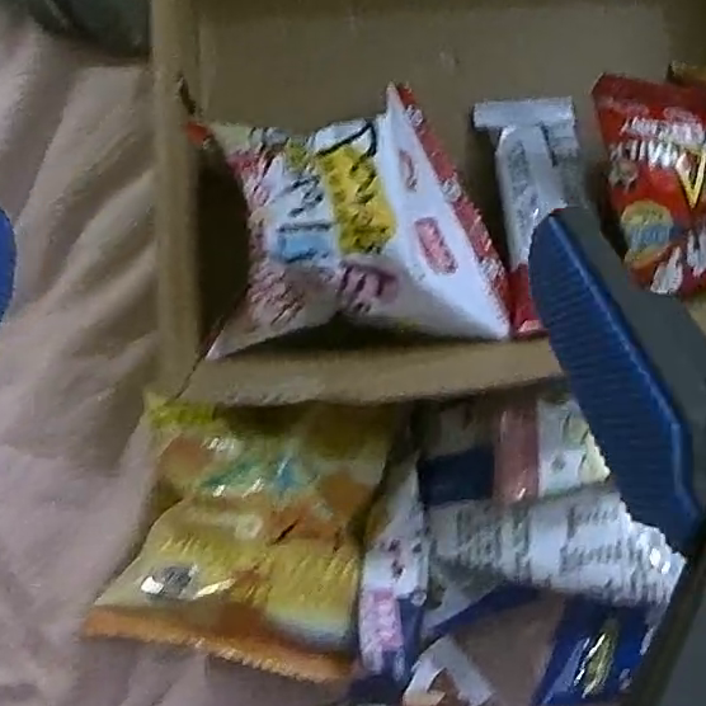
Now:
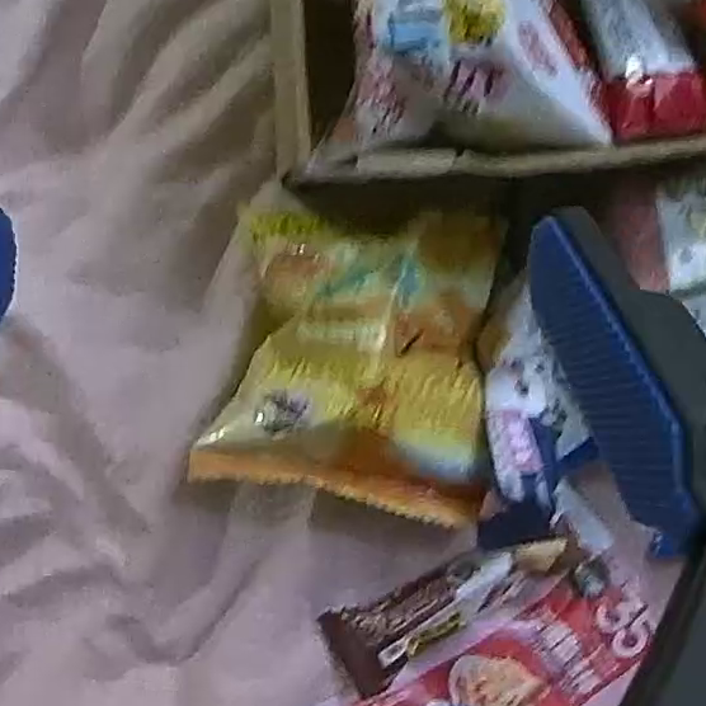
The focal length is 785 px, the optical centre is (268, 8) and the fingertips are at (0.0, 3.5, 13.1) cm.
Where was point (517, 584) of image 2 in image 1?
out of view
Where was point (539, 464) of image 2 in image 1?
[400, 642]
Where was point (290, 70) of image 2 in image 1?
[177, 282]
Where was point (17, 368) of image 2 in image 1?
out of view
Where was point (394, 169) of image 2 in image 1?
[258, 400]
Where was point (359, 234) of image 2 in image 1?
[245, 430]
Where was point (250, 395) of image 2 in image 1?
[145, 563]
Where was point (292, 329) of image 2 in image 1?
[182, 510]
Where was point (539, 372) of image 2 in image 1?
[415, 553]
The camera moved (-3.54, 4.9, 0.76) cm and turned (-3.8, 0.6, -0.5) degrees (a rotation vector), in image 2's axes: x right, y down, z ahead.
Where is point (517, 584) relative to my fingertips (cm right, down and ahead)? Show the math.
In image 1: out of view, so can't triangulate
Estimated depth ≈ 17.1 cm
Right of the camera ≈ 7.1 cm
Down from the camera ≈ 16.5 cm
Offset = (right, down, depth) - fingertips = (7.1, 16.5, 17.1) - (0.0, 3.5, 13.1) = (7.1, 13.0, 4.0) cm
Would the fingertips close on that exact spot? no
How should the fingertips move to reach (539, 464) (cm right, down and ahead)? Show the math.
In image 1: (400, 642)
Lens distortion: too large to triangulate
Estimated depth ≈ 16.7 cm
Right of the camera ≈ 6.9 cm
Down from the camera ≈ 11.6 cm
Offset = (right, down, depth) - fingertips = (6.9, 11.6, 16.7) - (0.0, 3.5, 13.1) = (6.9, 8.1, 3.6) cm
Would the fingertips close on that exact spot? no
